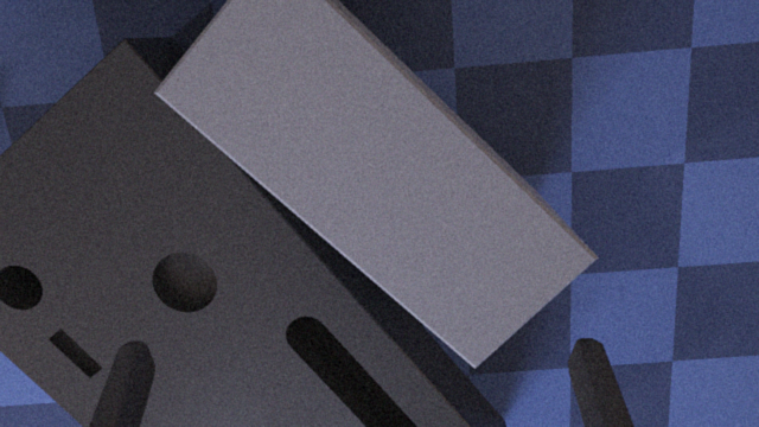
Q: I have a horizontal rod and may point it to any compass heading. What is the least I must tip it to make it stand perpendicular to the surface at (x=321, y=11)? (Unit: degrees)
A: 90
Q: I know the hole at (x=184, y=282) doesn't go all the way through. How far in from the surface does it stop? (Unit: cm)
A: 0.6
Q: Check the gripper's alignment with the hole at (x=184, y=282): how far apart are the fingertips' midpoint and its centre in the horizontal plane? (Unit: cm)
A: 6.4
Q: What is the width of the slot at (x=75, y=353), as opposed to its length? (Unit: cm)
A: 0.6
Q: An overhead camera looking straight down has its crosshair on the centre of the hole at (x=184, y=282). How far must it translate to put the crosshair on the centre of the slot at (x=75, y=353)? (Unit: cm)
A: 4.7
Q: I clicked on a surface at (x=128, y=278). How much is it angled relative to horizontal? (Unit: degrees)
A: 0
